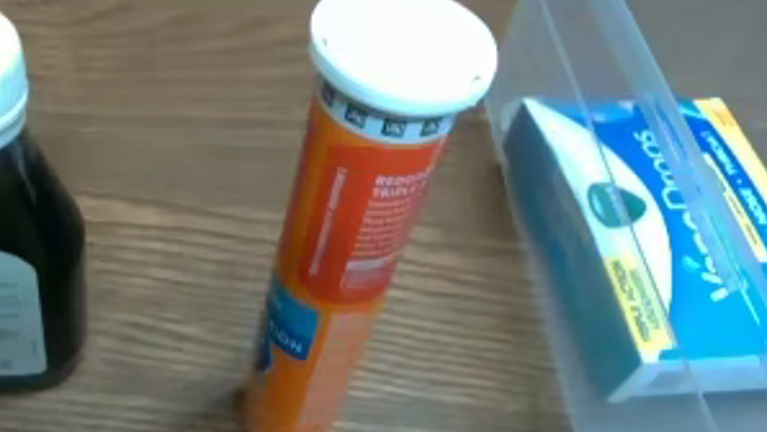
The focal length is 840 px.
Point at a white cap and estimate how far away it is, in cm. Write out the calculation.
Position in the image: (405, 50)
Edge pixels: (310, 48), (495, 48)
Size in the image = 495 - 310 = 185 px
True size ≈ 3.3 cm
Depth = focal length × true size / size in the image = 840 × 3.3 / 185 = 15.0 cm
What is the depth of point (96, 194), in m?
0.294
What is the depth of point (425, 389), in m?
0.260
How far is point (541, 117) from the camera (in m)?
0.294
